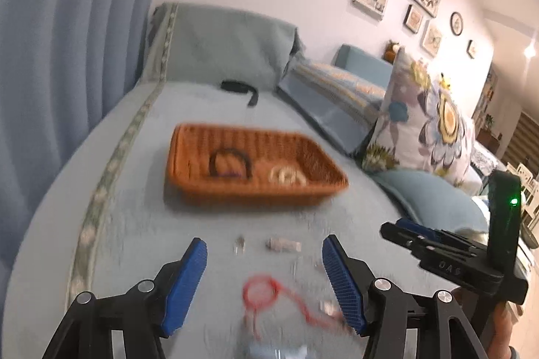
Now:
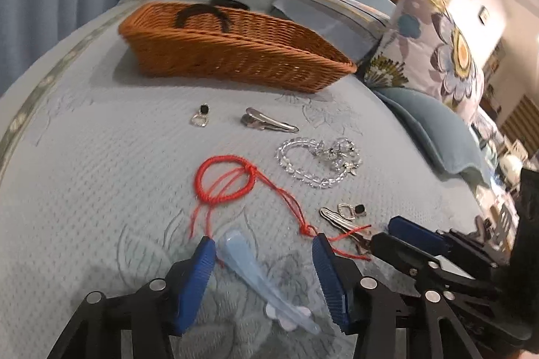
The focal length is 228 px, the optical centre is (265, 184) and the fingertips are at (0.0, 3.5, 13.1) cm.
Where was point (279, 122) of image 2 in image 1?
[292, 243]
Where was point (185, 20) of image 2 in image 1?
[217, 165]
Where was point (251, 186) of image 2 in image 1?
[277, 296]
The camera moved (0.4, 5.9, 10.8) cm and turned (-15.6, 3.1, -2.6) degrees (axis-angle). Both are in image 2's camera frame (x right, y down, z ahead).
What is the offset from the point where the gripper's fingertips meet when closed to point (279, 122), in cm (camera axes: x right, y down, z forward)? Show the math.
Match in image 1: (292, 243)
Lens distortion: too large to triangulate
Estimated depth ≈ 21.5 cm
Right of the camera ≈ 1.4 cm
Down from the camera ≈ -6.0 cm
Offset = (right, down, depth) − fingertips = (1.4, -6.0, 21.5) − (0.0, 3.5, 13.1) = (1.4, -9.5, 8.4) cm
If I closed now, would that point be between the fingertips? no
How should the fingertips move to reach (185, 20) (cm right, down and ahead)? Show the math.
Match in image 1: (217, 165)
Lens distortion: too large to triangulate
Estimated depth ≈ 19.8 cm
Right of the camera ≈ -9.1 cm
Down from the camera ≈ -18.8 cm
Offset = (right, down, depth) − fingertips = (-9.1, -18.8, 19.8) − (0.0, 3.5, 13.1) = (-9.1, -22.3, 6.7) cm
If I closed now, would that point be between the fingertips? no
